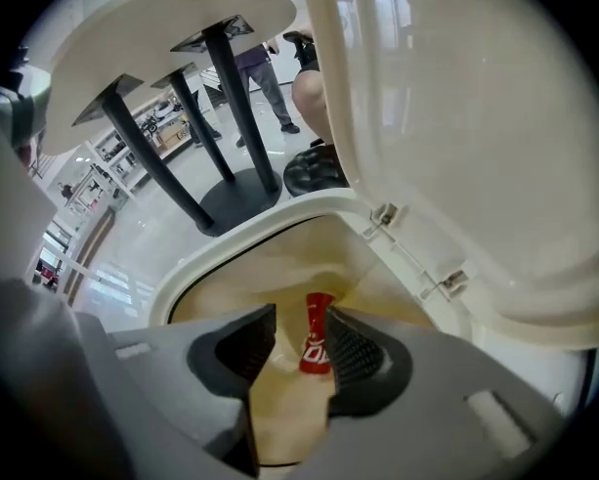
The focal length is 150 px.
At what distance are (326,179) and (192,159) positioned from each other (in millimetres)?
1933

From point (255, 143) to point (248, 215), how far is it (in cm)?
33.6

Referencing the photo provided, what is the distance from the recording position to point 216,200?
0.820 m

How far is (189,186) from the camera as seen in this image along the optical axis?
108.4 cm

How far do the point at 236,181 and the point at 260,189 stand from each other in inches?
9.22

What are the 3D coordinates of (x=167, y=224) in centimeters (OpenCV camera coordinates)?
(-96.2, -10.5, 86.2)

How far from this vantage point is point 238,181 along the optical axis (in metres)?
0.878

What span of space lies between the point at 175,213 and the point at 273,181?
2.712 feet

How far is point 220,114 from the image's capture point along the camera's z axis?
1.963 m

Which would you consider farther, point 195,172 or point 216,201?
point 195,172

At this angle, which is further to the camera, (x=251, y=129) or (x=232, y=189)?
(x=232, y=189)

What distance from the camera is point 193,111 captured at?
19.45 inches

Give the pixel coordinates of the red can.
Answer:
(317, 345)

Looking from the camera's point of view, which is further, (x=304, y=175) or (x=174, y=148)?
(x=174, y=148)

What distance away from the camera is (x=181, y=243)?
2.383 feet

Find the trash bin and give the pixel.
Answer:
(227, 244)

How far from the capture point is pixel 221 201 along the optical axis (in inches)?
31.70

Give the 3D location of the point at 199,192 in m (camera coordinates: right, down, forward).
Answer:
(-0.759, -0.359, 0.964)

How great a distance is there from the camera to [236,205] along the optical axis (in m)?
0.759
